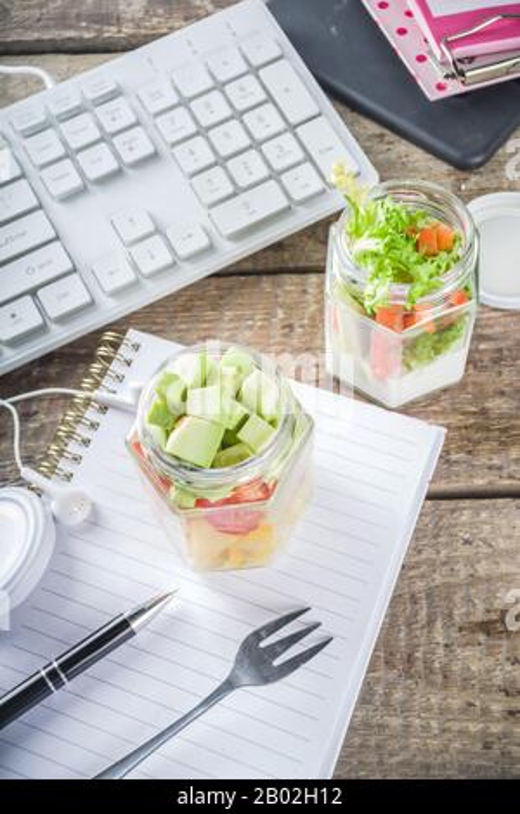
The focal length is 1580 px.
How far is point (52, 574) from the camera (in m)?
0.654
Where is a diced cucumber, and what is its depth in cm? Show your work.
Location: (215, 406)
Opposite edges: (188, 395), (245, 416)
Size in the image = sqrt((245 - 188)**2 + (416 - 395)**2) = 61 px
True size ~ 2.3 cm
Depth = focal length * true size / size in the image = 1580 * 2.3 / 61 = 59.6 cm
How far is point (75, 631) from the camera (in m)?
0.641
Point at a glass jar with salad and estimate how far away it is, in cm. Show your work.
Location: (401, 290)
Opposite edges: (396, 406), (403, 182)
Size in the image = sqrt((403 - 396)**2 + (406 - 182)**2) = 224 px
True size ~ 9.2 cm
Depth = focal length * true size / size in the image = 1580 * 9.2 / 224 = 64.9 cm
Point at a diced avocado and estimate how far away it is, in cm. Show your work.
Location: (195, 440)
Opposite edges: (167, 444), (222, 435)
Size in the image = sqrt((222 - 167)**2 + (444 - 435)**2) = 56 px
True size ~ 2.1 cm
Depth = focal length * true size / size in the image = 1580 * 2.1 / 56 = 59.2 cm
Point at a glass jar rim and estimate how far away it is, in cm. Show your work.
Location: (226, 471)
Opposite edges: (163, 473), (281, 374)
Size in the image = sqrt((281 - 163)**2 + (473 - 374)**2) = 154 px
True size ~ 5.8 cm
Depth = focal length * true size / size in the image = 1580 * 5.8 / 154 = 59.5 cm
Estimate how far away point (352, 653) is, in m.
0.629
